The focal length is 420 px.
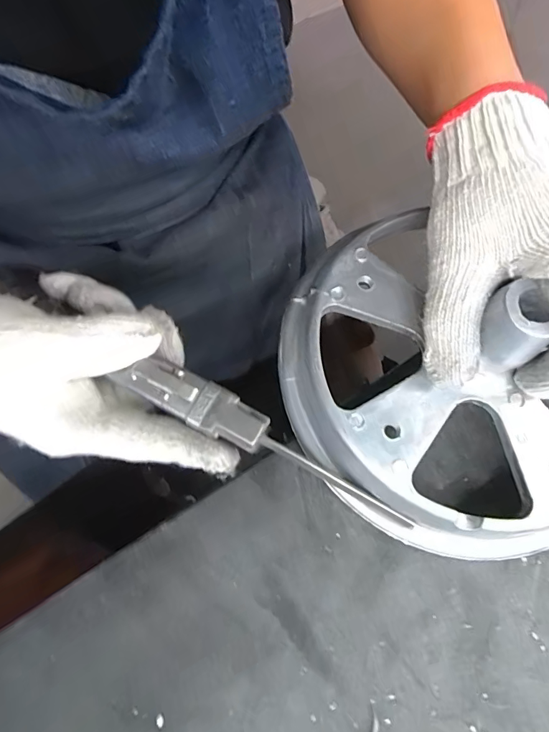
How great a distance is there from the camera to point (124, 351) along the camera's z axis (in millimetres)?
212

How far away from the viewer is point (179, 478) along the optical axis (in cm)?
53.2

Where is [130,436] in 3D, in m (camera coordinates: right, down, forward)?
(-0.074, 0.036, 0.216)

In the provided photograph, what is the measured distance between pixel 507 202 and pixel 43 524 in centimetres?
54.9

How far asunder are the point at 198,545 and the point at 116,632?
0.054m

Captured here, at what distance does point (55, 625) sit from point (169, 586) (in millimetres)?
57

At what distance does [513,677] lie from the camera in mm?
207

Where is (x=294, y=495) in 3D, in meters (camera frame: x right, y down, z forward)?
(0.011, 0.071, 0.231)

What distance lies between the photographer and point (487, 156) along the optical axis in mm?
200

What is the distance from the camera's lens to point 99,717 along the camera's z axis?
19.6 centimetres

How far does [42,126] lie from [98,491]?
0.380 metres

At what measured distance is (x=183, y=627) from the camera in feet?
0.687

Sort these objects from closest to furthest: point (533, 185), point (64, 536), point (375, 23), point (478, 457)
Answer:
point (533, 185) < point (478, 457) < point (375, 23) < point (64, 536)

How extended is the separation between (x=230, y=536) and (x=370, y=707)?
10.3cm

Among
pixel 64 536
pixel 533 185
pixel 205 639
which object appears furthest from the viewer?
pixel 64 536

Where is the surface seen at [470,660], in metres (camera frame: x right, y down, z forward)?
(0.097, 0.147, 0.209)

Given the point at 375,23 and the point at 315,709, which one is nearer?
the point at 315,709

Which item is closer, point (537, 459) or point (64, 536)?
point (537, 459)

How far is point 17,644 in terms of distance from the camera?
8.04 inches

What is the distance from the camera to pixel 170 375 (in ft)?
0.711

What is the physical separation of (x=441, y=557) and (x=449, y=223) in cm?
17.2

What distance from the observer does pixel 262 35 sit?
21.4 cm

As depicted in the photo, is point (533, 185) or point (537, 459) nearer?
point (533, 185)
